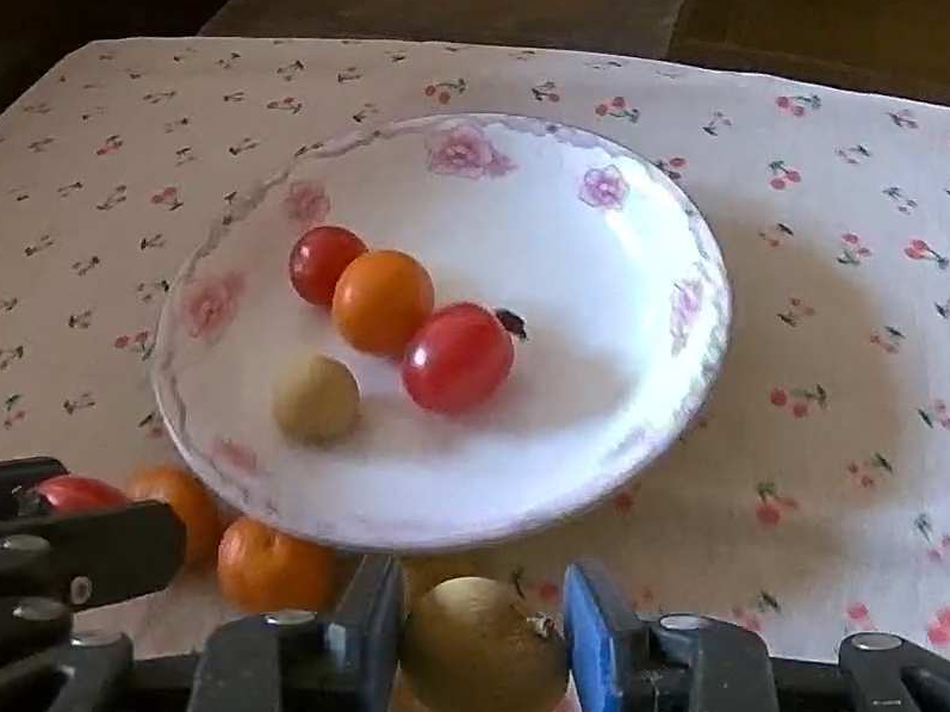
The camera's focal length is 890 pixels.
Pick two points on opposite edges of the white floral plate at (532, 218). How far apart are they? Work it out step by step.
Physical span ≈ 18.3 cm
Opposite edges: (155, 390), (726, 276)
Apparent span = sqrt((726 - 155)^2 + (390 - 276)^2) = 582 px
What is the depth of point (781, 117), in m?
0.361
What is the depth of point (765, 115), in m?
0.363
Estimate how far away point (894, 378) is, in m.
0.279
